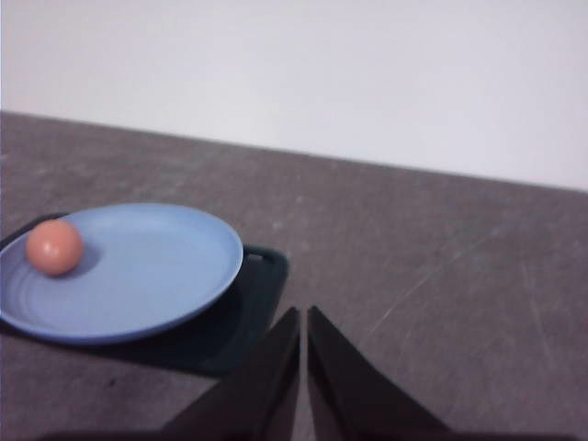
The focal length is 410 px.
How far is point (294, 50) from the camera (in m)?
0.671
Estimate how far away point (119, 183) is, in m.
0.554
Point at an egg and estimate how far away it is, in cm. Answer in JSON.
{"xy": [53, 243], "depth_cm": 34.5}
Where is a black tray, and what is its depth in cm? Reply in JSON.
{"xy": [209, 344], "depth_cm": 31.3}
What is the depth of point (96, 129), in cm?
73.8
